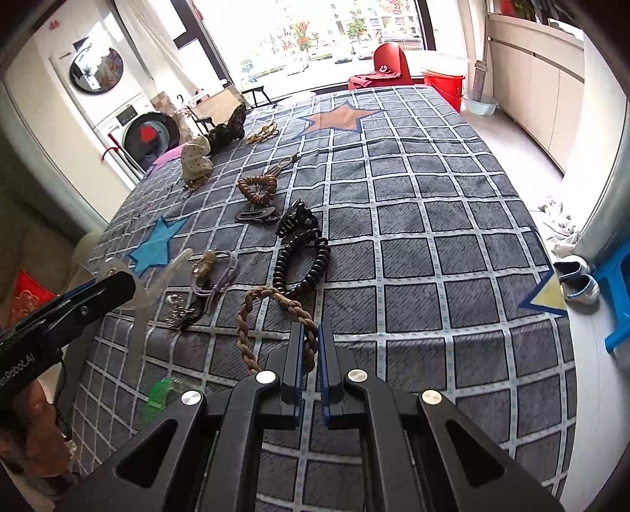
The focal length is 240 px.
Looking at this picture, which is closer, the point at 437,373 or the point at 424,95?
the point at 437,373

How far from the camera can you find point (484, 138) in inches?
40.47

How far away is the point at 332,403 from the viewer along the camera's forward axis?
7.1 cm

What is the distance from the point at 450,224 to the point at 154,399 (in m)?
0.286

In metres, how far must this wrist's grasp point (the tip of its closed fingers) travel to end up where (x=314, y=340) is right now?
0.004

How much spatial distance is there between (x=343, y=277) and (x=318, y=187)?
111 mm

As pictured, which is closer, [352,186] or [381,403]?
[381,403]

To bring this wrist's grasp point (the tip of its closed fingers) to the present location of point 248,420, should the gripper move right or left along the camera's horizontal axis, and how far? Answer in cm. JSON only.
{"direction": "left", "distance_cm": 1.8}

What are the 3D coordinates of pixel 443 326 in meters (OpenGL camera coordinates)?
(0.085, -0.036, -0.133)

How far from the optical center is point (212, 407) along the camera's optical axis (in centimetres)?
6.6

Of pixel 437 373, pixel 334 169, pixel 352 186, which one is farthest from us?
pixel 334 169

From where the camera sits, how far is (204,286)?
21.3cm

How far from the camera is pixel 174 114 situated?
142.9 cm

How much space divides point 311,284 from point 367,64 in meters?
2.183

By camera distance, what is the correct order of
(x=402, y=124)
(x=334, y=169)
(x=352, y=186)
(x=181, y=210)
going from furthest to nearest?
(x=181, y=210) > (x=402, y=124) > (x=334, y=169) > (x=352, y=186)

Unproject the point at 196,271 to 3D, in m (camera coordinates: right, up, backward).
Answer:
(-0.109, -0.003, -0.218)

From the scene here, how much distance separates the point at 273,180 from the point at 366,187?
0.098 m

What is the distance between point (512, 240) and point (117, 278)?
0.282 metres

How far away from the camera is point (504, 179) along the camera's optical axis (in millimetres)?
176

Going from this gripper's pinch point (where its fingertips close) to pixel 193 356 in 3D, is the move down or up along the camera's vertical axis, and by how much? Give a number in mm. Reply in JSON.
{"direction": "down", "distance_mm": 36}

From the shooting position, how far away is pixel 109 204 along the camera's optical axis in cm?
93.2

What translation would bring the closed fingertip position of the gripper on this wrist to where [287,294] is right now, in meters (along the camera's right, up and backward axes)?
(-0.016, 0.019, -0.043)

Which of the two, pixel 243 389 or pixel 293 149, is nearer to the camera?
pixel 243 389

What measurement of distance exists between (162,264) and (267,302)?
0.167 m

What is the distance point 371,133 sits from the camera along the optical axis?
277mm

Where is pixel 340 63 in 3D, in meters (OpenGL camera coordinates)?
(0.272, 1.763, -1.507)

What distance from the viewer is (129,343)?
0.206 metres
